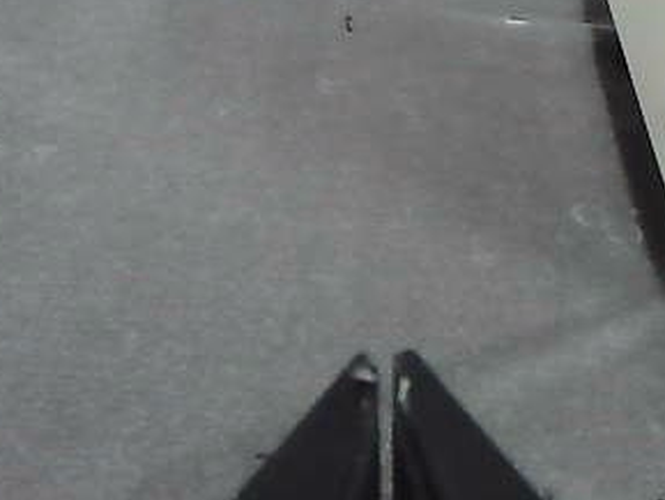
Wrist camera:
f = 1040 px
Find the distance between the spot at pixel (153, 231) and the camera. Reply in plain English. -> The distance between the lens and the spot at pixel (153, 231) is 33.1 centimetres.
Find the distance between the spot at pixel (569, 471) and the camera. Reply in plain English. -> The distance between the lens and the spot at pixel (569, 471) is 27.0 centimetres.
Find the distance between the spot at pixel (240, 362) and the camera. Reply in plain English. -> The distance between the lens and the spot at pixel (240, 362) is 29.1 centimetres.
